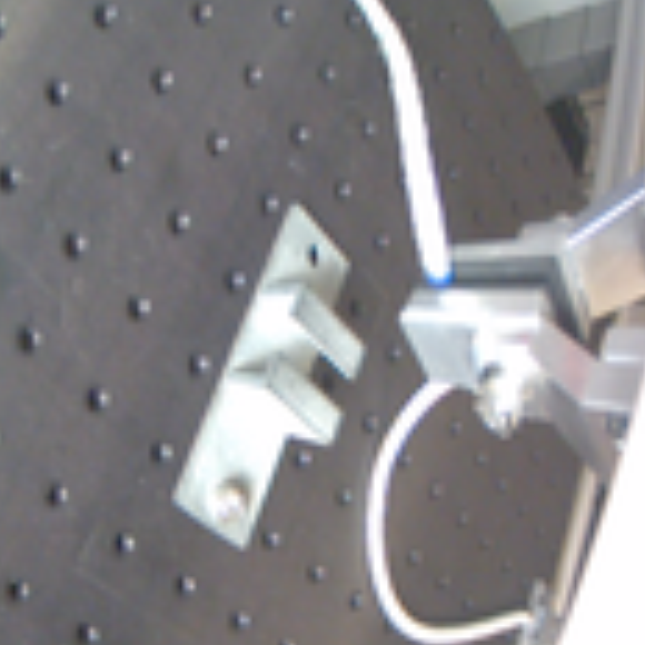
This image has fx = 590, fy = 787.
1. Determine whether pixel <547, 186> or pixel <236, 547> is closer to the camera.
Pixel <236, 547>.
2. If I'm looking through this camera, how far away is pixel <247, 631>? A rough figure will do.
About 20 cm.
3. What's the distance from my viewpoint to pixel <475, 36>? A rough figure will do.
About 28 cm.
